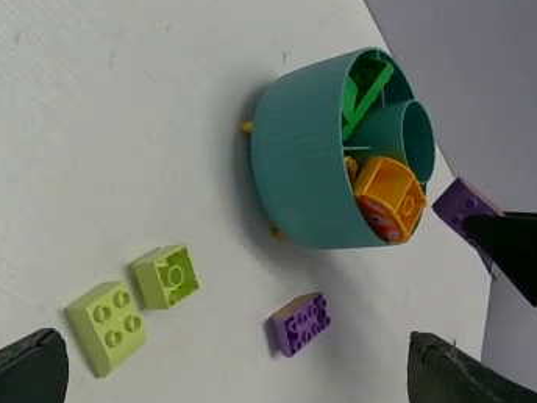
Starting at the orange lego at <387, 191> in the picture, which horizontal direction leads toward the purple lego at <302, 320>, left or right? left
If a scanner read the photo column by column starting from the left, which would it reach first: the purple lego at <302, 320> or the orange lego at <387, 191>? the purple lego
